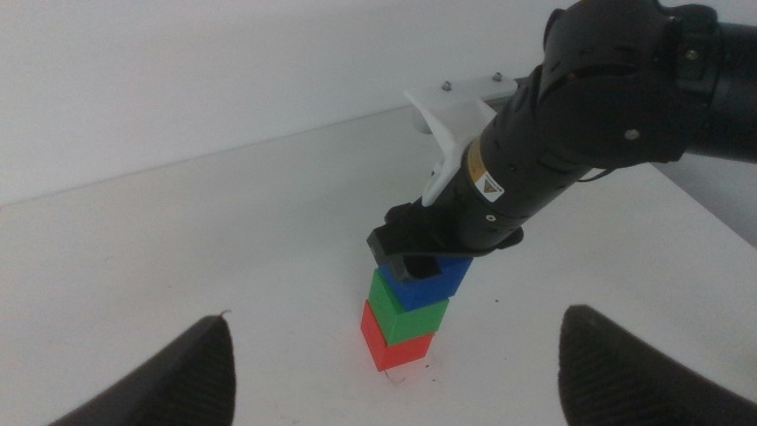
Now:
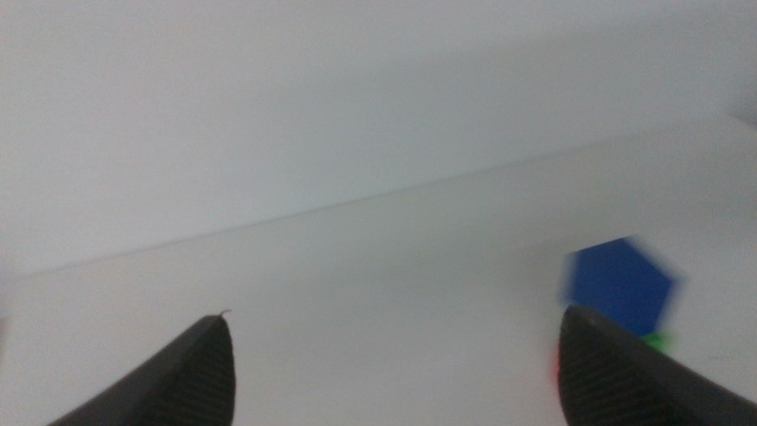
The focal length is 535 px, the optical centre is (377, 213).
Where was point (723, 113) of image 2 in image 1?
[524, 75]
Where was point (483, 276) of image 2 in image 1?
[306, 242]
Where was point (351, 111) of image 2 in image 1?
[165, 75]
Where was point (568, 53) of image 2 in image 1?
[387, 21]
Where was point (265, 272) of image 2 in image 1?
[76, 250]
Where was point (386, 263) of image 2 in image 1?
[210, 233]
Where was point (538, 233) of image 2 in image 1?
[359, 197]
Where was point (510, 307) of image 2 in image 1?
[329, 271]
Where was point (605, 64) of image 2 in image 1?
[421, 31]
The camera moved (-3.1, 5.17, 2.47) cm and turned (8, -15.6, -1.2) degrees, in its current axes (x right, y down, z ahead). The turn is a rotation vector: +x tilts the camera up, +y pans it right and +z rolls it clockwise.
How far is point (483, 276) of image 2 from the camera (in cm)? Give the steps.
Same point in image 1: (306, 242)
Lens distortion: small
Without the rotation = (306, 242) rotated by (-8, 15.6, 1.2) degrees = (451, 319)
Parallax in y = 319 − 276 = 43 px
Pixels from centre = 319 − 213 = 106 px
Depth = (focal length × move down − pixels from centre × move ahead) ÷ parallax = (535 × 5.17 − 106 × 2.47) ÷ 43 = (2765.95 − 261.82) ÷ 43 = 2504.13 ÷ 43 = 58.2 cm
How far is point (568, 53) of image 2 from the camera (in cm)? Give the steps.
Same point in image 1: (387, 21)
Lens distortion: small
Without the rotation = (387, 21) rotated by (-8, 15.6, 1.2) degrees = (537, 98)
Parallax in y = 98 − 53 = 45 px
Pixels from centre = 98 − 213 = -115 px
Depth = (focal length × move down − pixels from centre × move ahead) ÷ parallax = (535 × 5.17 − (-115) × 2.47) ÷ 45 = (2765.95 − (-284.05)) ÷ 45 = 3050 ÷ 45 = 67.8 cm
